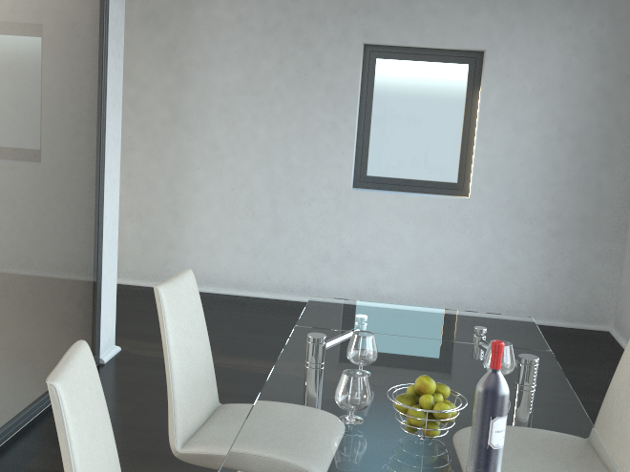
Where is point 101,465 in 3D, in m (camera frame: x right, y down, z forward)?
(-0.48, 0.52, 1.90)

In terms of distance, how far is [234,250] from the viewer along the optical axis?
663 cm

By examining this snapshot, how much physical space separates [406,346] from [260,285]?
3.74 metres

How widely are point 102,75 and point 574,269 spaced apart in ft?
12.3

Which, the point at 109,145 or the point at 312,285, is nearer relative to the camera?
the point at 109,145

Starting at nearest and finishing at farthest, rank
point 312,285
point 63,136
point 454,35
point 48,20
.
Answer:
point 48,20 → point 63,136 → point 454,35 → point 312,285

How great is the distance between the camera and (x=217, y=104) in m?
6.47

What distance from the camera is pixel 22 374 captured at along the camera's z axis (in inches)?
150

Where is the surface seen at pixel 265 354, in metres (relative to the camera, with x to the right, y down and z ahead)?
(-0.30, 0.73, 5.21)

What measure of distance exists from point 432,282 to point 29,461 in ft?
12.1

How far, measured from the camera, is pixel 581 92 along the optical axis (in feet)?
20.2

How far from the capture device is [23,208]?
145 inches

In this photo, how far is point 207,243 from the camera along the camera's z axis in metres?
6.65

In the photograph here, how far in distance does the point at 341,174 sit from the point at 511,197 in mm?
1280

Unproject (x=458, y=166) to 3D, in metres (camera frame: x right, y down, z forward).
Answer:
(1.11, -0.54, 6.55)

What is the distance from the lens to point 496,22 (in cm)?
615

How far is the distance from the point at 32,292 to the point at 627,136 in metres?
4.35

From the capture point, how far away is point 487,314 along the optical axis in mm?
3546

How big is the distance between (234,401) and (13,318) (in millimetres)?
1238

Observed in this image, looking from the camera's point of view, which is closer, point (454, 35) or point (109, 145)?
point (109, 145)

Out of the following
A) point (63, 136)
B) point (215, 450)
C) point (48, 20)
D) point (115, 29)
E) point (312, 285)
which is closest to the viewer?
point (215, 450)

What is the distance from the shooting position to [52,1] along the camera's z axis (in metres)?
3.81

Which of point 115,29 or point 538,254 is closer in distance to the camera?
point 115,29
